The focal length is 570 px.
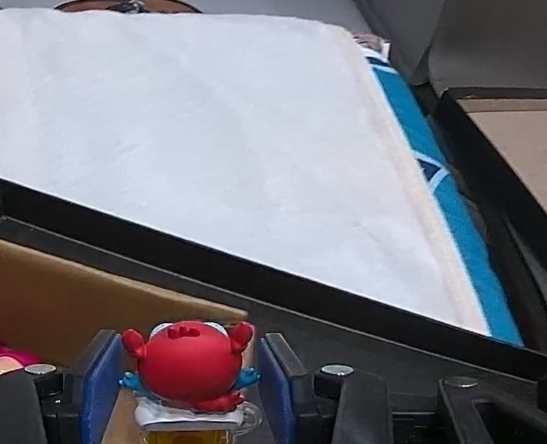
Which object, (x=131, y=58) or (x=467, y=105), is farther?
(x=467, y=105)

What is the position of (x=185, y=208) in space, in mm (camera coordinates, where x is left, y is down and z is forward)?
(63, -9, 408)

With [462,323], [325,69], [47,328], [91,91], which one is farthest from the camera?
[325,69]

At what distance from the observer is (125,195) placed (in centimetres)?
40.0

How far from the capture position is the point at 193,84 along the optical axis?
0.49m

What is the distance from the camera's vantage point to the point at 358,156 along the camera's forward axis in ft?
1.58

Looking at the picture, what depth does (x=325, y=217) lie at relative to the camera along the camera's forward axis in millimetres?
435

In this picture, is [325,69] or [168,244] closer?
[168,244]

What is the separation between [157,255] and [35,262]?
124mm

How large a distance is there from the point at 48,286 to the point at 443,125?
1.516 ft

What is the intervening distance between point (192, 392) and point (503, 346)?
30.4cm

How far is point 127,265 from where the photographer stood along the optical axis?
0.37m

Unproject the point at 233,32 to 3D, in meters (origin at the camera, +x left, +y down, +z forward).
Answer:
(0.037, -0.188, 0.549)

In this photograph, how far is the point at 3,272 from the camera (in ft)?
0.81

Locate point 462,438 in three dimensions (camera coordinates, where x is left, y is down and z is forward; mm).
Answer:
(-28, 31, 75)

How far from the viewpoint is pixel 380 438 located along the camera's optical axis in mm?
75

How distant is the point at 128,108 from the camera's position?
1.484 feet

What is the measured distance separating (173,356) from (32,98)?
37.1 cm

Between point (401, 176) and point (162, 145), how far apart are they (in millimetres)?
201

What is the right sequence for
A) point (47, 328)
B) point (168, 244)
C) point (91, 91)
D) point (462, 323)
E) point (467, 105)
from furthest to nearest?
point (467, 105) → point (91, 91) → point (462, 323) → point (168, 244) → point (47, 328)

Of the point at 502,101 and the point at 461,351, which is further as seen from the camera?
the point at 502,101

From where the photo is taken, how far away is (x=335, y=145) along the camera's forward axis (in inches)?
19.02

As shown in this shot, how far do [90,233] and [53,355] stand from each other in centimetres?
10.4
